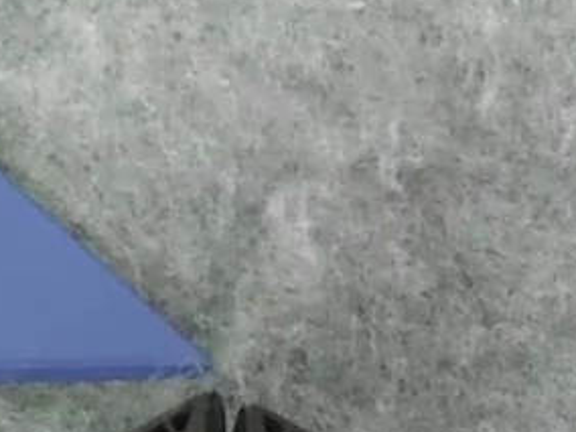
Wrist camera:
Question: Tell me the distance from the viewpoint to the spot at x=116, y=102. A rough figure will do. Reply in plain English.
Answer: Looks like 17 cm.

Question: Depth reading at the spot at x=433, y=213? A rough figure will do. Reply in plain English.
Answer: Its depth is about 18 cm.

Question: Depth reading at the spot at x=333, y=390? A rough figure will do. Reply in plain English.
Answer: Close to 17 cm.

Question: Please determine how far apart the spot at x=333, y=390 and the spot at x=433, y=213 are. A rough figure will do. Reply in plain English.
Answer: Roughly 4 cm in a straight line.

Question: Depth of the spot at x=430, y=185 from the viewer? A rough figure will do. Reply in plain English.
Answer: The camera is 18 cm from the spot at x=430, y=185.

